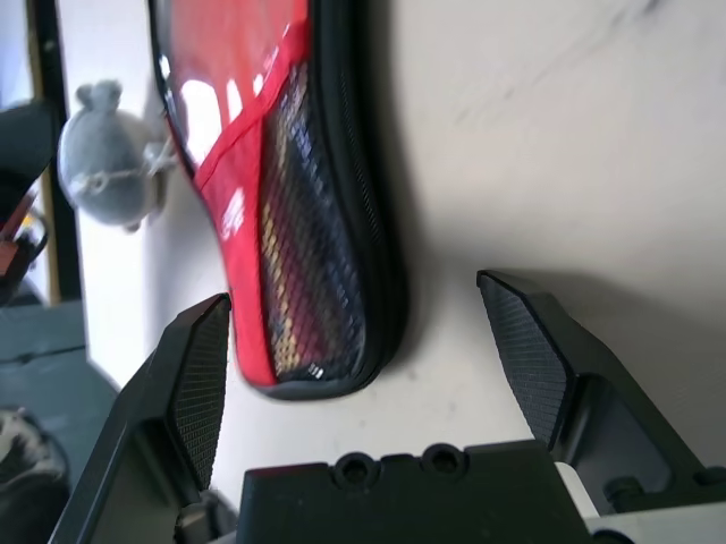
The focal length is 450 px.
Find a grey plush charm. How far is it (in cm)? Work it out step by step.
Location: (109, 155)
Edges: (87, 213), (131, 115)
Apparent span = sqrt((131 - 87)**2 + (213 - 115)**2) = 107 px
True span ~ 7.9 cm
Distance from the camera = focal length * true span / apparent span = 450 * 7.9 / 107 = 33.2 cm
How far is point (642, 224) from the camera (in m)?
0.108
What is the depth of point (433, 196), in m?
0.157
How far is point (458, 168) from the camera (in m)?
0.148
